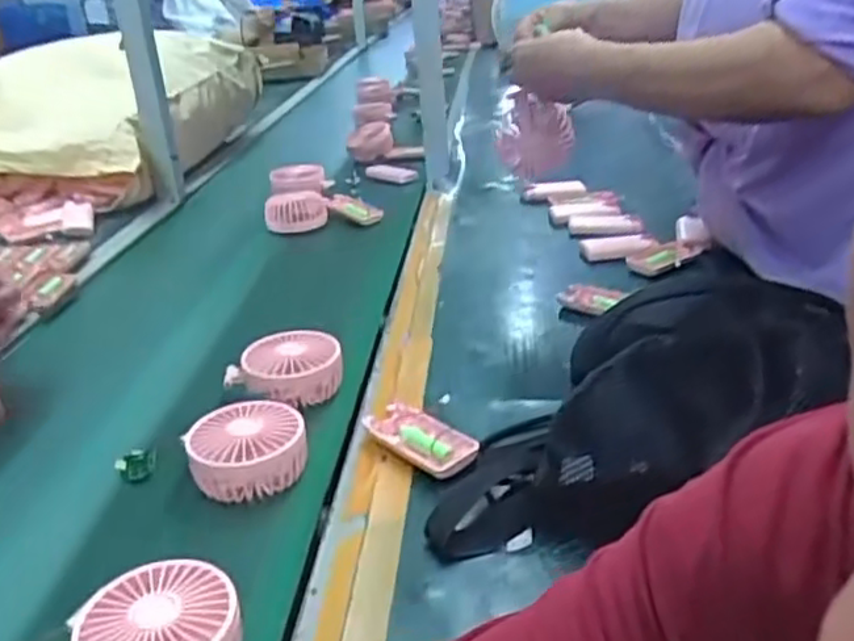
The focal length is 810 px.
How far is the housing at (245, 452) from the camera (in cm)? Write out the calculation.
Opposite edges: (184, 450), (308, 450)
Real span: about 9.5 cm
Apparent span = 308 - 184 = 124 px
Distance from the camera = focal length * real span / apparent span = 810 * 9.5 / 124 = 62.1 cm
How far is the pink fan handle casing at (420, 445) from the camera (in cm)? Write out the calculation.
Opposite edges: (368, 415), (465, 468)
Real span: about 8.5 cm
Apparent span = sqrt((465 - 368)^2 + (468 - 415)^2) = 111 px
Distance from the camera = focal length * real span / apparent span = 810 * 8.5 / 111 = 62.0 cm
